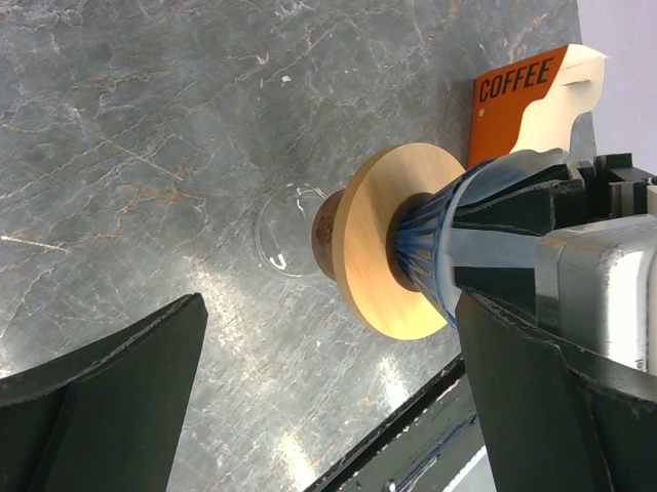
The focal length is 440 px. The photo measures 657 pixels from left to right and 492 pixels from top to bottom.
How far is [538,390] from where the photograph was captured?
0.089 metres

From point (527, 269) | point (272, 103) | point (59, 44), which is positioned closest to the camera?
point (527, 269)

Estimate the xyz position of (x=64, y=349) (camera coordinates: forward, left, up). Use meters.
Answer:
(0.295, 0.175, -0.069)

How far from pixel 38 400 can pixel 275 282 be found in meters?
0.315

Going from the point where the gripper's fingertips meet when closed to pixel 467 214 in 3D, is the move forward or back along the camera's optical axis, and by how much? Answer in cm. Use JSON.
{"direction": "forward", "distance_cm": 5.0}

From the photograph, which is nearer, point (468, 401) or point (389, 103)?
point (389, 103)

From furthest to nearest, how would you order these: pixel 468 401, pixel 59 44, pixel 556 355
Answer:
pixel 468 401
pixel 59 44
pixel 556 355

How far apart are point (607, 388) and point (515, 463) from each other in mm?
41

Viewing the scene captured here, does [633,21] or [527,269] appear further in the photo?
[633,21]

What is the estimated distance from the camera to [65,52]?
28.0 cm

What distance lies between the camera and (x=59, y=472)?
0.070 meters

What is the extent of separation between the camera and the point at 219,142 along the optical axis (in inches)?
13.46

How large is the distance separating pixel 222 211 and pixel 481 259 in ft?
0.717

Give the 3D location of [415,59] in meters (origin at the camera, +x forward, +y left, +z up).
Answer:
(0.450, -0.089, 0.190)

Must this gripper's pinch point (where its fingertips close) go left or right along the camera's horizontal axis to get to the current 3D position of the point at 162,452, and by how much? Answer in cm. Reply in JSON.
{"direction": "left", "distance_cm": 4.2}

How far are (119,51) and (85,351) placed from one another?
270 millimetres

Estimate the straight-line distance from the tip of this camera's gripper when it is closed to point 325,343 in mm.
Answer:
277

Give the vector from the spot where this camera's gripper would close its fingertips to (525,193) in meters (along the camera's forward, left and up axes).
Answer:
(0.023, -0.076, 0.040)

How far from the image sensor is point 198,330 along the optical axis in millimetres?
141

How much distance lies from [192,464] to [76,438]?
0.319 metres

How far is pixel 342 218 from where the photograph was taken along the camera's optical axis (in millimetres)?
239

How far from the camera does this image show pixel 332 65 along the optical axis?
0.394m

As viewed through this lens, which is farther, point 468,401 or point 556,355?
point 468,401

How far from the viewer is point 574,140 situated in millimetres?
637

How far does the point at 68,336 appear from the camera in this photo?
0.295 m

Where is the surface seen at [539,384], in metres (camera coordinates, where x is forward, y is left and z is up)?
(0.089, -0.043, -0.028)

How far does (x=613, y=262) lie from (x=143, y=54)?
1.037ft
